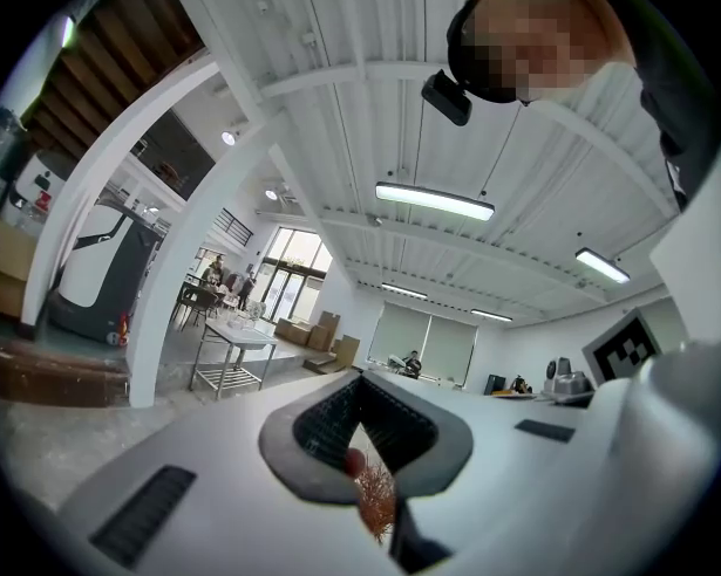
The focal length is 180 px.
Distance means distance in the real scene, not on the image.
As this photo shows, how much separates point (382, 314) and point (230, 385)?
434.9cm

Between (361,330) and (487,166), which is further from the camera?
(361,330)

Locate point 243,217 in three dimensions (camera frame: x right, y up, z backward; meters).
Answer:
(-4.295, 2.605, -5.517)

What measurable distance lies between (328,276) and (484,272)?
4.306m

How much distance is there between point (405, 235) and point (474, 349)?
177.20 inches

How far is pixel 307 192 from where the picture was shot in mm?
2163

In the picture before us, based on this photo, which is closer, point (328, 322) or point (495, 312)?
point (495, 312)

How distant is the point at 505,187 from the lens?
131.8 centimetres

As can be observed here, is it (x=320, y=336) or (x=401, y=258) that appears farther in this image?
(x=320, y=336)

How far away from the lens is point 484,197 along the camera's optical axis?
60.40 inches

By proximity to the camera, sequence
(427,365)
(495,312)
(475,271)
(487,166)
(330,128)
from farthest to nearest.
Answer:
1. (427,365)
2. (495,312)
3. (475,271)
4. (330,128)
5. (487,166)

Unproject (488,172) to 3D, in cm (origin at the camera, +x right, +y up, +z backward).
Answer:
(120.1, 108.4, -126.7)

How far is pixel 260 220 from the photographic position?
18.973ft

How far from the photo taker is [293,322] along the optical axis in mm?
5101

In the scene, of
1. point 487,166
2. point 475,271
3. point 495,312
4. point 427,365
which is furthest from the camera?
point 427,365

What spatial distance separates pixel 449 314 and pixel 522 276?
8.841 feet

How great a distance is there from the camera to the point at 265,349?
9.402ft

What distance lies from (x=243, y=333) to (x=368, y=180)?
2.231m

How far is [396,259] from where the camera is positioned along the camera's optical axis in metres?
3.628

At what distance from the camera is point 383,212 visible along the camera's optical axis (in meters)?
2.384

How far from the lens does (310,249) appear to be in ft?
17.728

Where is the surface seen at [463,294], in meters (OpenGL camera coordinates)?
(2.444, -0.155, -3.844)

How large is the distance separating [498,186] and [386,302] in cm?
425.7
